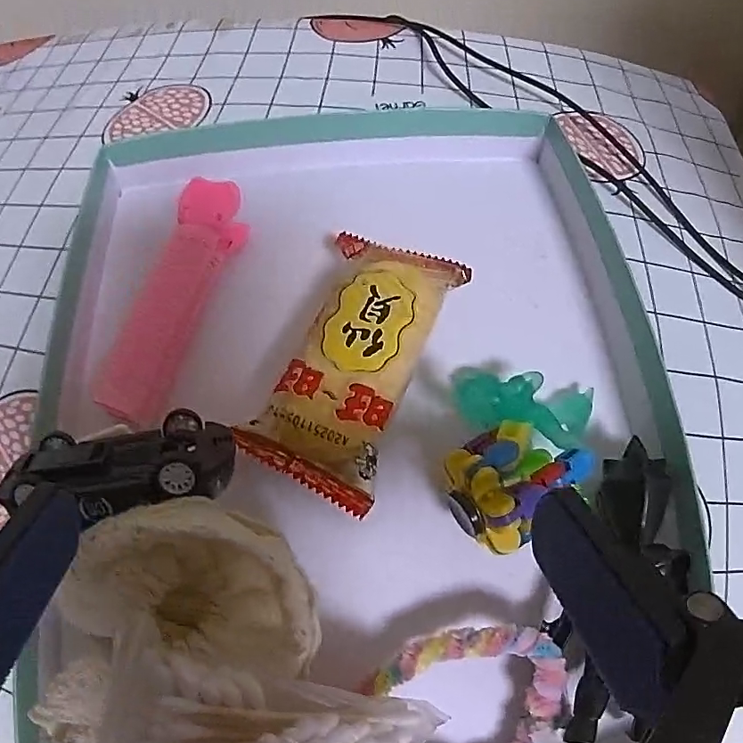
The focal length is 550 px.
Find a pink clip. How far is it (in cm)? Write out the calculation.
Position in the image: (167, 306)
Edges: (142, 285), (203, 313)
Span in the image = √((203 - 142)² + (313 - 285)²) = 67 px
Real span ≈ 2.7 cm
Depth = focal length · real span / span in the image = 550 · 2.7 / 67 = 22.2 cm
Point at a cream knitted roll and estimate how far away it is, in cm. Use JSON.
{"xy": [193, 591], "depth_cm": 13.0}
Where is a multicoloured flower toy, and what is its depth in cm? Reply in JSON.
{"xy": [505, 485], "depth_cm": 15.1}
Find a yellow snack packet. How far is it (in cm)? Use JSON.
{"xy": [363, 369], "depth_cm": 18.2}
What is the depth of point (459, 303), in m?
0.223
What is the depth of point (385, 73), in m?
0.313
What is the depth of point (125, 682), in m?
0.108
